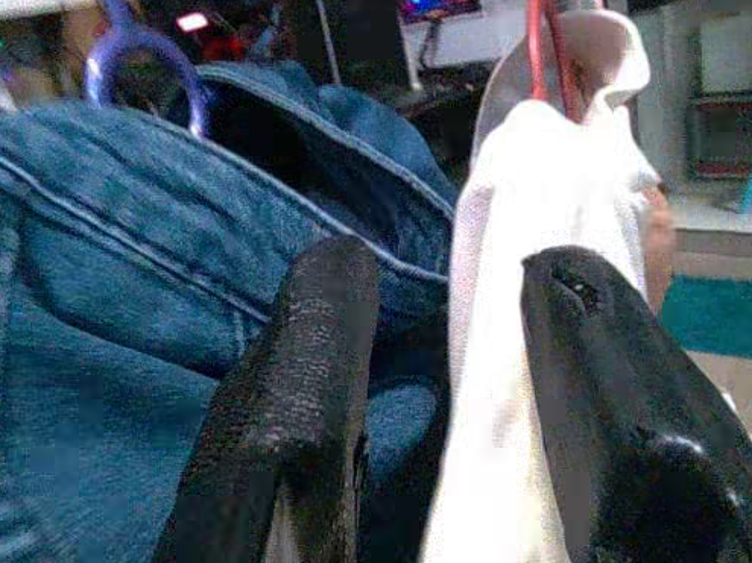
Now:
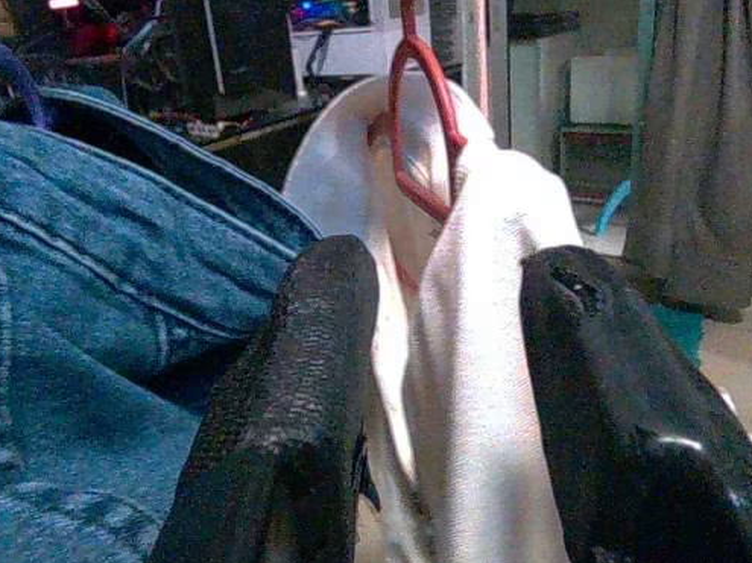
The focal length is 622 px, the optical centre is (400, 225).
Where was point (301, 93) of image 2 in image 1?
[415, 84]
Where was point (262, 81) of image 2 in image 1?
[376, 75]
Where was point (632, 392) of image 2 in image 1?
on the gripper
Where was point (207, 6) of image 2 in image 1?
[320, 8]
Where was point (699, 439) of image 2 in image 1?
on the gripper
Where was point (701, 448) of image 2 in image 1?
on the gripper
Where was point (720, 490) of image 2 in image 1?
on the gripper
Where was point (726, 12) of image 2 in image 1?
out of view
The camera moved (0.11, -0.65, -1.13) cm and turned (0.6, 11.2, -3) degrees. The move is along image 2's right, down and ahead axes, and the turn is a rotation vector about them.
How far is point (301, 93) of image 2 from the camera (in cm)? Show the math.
Match in image 1: (415, 84)
Lens distortion: small
Without the rotation = (415, 84) rotated by (-0.6, -11.2, 3) degrees = (300, 87)
Disparity in y = 87 - 93 = -6 px, too small to triangulate
Depth ≈ 116.6 cm
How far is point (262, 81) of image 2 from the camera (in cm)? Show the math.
Match in image 1: (376, 75)
Lens distortion: small
Without the rotation = (376, 75) rotated by (-0.6, -11.2, 3) degrees = (260, 74)
Disparity in y = 74 - 81 = -7 px, too small to triangulate
Depth ≈ 97.2 cm
